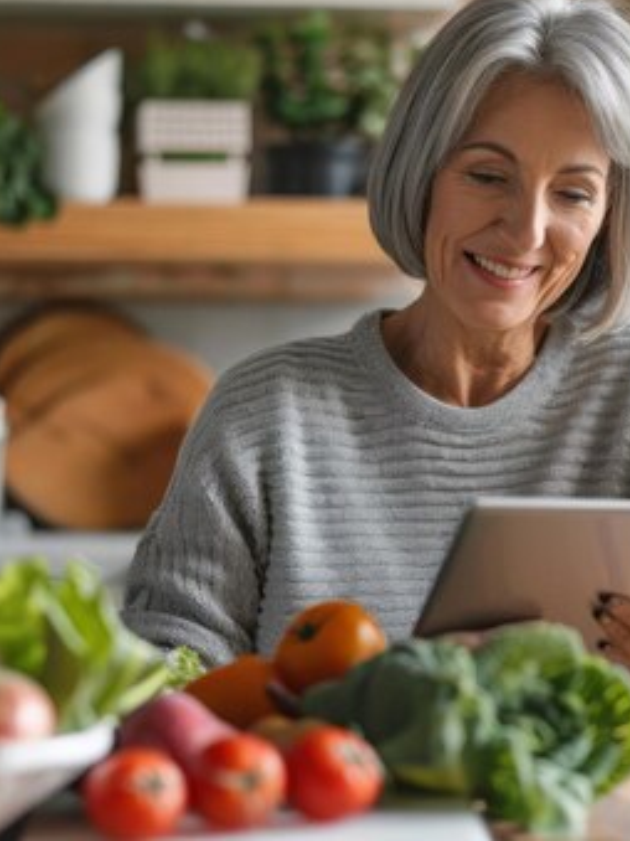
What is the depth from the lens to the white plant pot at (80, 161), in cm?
361.7
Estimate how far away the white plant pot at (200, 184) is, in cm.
364.6
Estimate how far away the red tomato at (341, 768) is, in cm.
121.7
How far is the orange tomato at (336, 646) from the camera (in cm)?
142.3
